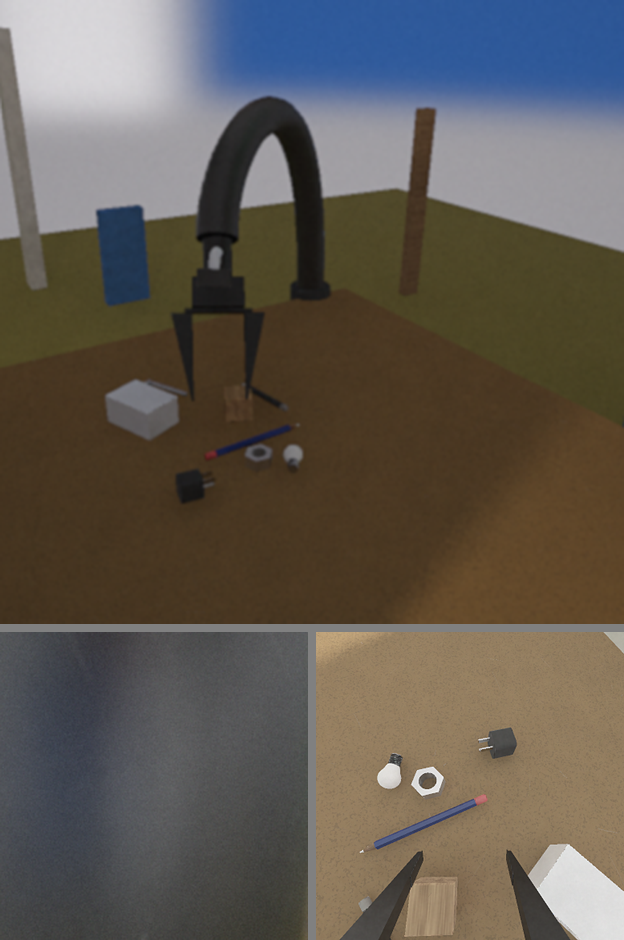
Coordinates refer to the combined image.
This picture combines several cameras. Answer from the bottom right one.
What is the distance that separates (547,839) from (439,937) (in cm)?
14.8

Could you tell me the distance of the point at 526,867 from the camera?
0.20m

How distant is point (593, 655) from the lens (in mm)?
306

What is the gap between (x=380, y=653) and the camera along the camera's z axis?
0.985ft

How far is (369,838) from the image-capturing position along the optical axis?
210 mm

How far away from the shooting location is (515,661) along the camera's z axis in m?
0.30

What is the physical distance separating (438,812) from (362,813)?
84 millimetres

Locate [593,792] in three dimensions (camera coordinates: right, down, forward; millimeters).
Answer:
(162, 8, 225)

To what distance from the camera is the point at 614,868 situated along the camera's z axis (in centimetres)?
19.6

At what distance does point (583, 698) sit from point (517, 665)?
0.12m

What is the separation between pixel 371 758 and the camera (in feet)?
0.79

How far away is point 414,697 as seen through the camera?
0.27 m

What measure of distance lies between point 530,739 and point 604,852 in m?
0.17

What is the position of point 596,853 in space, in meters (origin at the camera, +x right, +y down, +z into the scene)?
(0.147, 0.079, 0.201)

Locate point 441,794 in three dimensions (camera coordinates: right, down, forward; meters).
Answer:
(-0.034, 0.010, 0.226)

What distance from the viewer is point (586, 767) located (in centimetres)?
23.6
